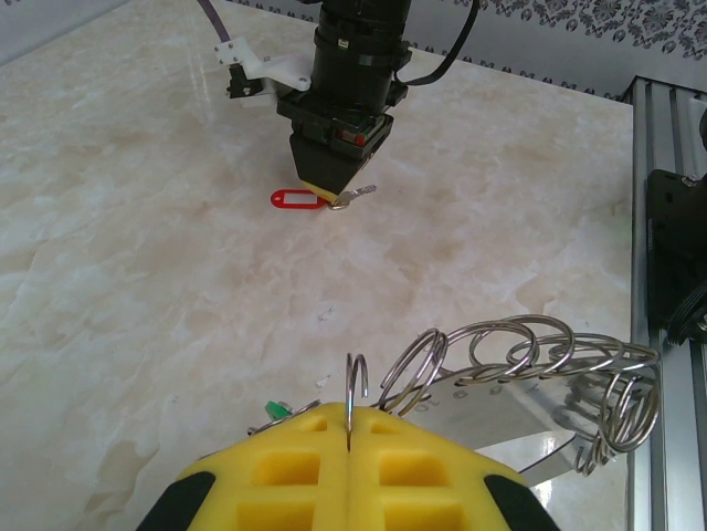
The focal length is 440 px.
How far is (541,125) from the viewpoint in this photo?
49.3cm

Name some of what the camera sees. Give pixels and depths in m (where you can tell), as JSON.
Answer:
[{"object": "rail", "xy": [664, 166], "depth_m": 0.459}, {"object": "keyring", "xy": [530, 354]}]

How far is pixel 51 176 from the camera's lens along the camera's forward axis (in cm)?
39.5

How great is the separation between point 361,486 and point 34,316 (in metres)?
0.331

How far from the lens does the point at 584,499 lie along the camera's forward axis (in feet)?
0.831

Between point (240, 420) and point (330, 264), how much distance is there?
0.452 ft

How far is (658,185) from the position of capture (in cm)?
42.8

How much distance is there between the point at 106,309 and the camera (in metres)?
0.314

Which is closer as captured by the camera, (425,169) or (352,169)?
(352,169)

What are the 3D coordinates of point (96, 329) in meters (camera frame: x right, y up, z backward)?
(-0.175, -0.042, -0.303)

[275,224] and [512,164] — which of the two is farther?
[512,164]

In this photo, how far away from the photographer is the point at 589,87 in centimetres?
60.9

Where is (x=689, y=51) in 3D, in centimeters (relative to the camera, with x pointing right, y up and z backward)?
(42.8, 27.1, -53.6)

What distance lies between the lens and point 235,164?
42.0 cm

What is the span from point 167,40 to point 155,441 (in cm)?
52.3

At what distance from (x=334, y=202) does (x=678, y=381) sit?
0.290 m

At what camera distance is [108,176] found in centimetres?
39.9

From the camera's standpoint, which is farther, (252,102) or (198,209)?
(198,209)
